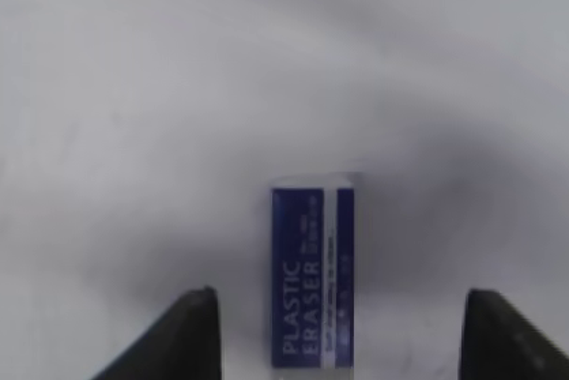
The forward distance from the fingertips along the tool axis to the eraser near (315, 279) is 4 cm.
